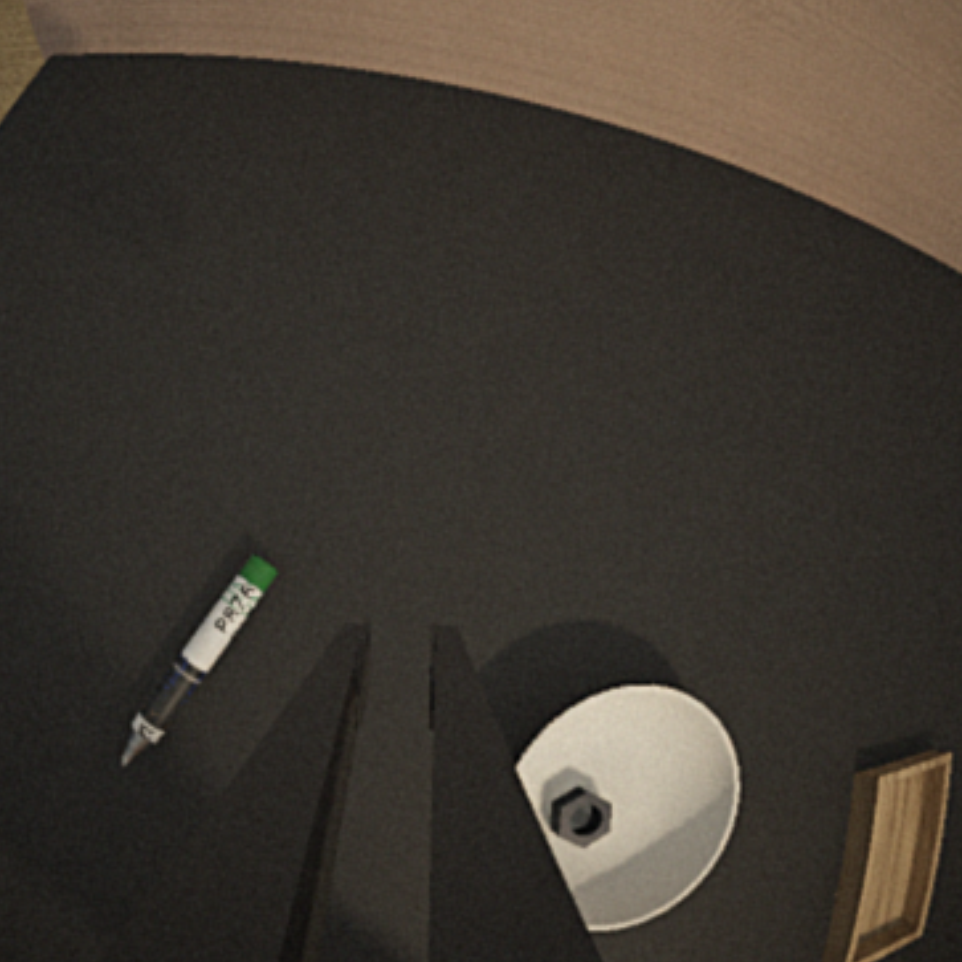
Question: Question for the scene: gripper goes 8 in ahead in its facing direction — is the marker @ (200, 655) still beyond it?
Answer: No

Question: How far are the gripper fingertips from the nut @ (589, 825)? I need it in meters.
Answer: 0.254 m

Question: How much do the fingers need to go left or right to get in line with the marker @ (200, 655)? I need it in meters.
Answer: Left 0.119 m

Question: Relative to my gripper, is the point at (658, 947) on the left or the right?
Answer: Right

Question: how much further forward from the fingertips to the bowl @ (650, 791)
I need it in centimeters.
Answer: 12.7 cm

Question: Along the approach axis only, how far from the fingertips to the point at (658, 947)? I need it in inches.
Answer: 2.6 in

